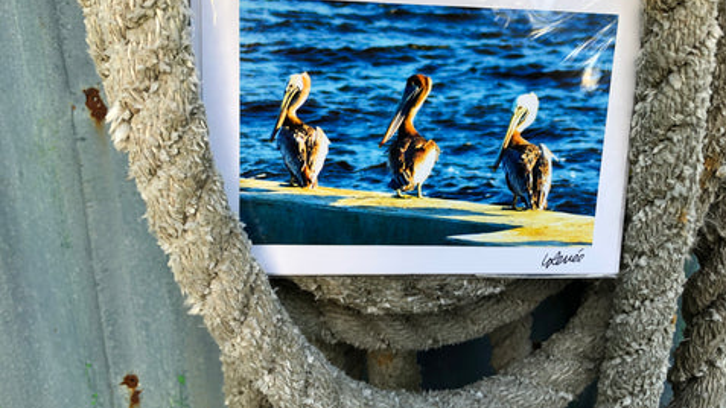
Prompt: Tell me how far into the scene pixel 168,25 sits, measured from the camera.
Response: approximately 26.2 centimetres

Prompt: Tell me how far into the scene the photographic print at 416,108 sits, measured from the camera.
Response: approximately 30.2 centimetres

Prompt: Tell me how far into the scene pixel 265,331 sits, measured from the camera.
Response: approximately 28.4 centimetres

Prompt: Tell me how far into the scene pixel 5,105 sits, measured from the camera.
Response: approximately 34.8 centimetres

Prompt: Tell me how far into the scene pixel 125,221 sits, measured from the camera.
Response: approximately 36.6 centimetres

